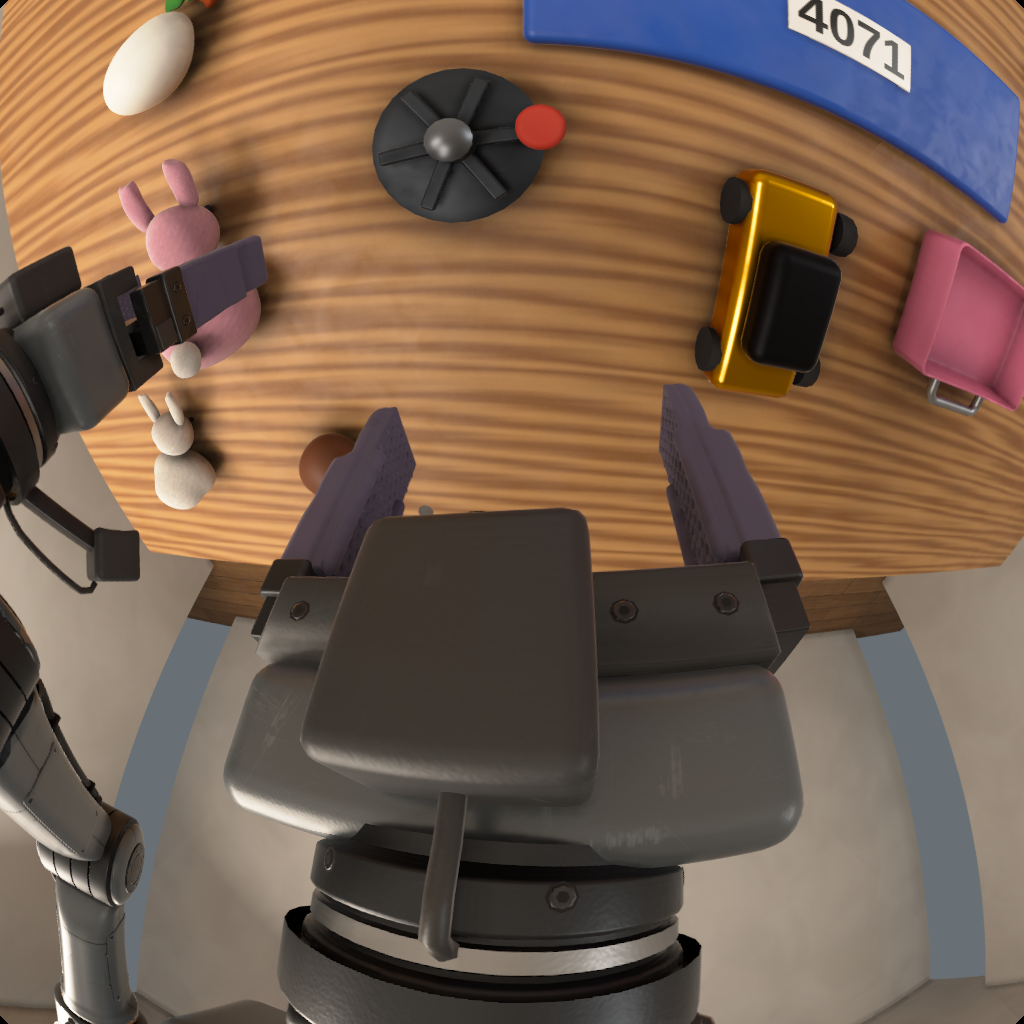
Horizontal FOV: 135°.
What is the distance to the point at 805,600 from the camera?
1803 millimetres

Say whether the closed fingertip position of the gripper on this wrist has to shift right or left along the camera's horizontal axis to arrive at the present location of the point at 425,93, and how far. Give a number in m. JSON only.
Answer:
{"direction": "left", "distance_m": 0.059}

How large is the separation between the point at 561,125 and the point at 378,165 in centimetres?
11.9

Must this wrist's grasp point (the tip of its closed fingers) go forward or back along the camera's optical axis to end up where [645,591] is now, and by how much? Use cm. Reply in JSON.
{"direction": "back", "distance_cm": 8.5}

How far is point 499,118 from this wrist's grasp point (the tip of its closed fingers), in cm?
20.7

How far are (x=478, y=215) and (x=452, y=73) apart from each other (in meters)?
0.102

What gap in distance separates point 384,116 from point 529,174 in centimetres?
10.2

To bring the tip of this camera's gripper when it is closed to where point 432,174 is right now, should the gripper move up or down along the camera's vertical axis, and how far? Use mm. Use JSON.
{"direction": "up", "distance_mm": 174}

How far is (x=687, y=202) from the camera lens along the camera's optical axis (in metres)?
0.237

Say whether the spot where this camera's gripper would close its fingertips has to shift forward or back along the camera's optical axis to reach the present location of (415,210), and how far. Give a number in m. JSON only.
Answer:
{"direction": "forward", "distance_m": 0.074}

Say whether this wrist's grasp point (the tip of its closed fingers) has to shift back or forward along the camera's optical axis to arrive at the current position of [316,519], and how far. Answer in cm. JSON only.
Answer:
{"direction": "back", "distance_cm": 4.4}

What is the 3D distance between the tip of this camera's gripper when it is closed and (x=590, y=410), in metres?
0.226

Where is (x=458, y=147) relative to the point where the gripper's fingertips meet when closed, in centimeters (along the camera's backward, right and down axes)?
(-2.3, -3.6, -16.9)

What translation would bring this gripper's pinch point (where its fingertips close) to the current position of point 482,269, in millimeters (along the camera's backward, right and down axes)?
(-130, -29, -147)

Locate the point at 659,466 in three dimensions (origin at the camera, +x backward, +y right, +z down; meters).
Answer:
(-0.402, 0.143, -0.044)

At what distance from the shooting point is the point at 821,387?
32.6cm

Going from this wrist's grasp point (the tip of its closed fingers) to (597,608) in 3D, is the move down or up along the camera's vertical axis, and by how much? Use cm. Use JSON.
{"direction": "down", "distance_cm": 4.8}

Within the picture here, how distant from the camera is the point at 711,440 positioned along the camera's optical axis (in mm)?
111

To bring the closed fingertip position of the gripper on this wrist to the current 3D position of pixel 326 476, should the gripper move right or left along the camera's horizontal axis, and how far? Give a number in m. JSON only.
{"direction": "left", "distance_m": 0.064}

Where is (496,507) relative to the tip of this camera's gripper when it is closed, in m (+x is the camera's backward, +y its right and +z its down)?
(-0.292, -0.023, 0.027)
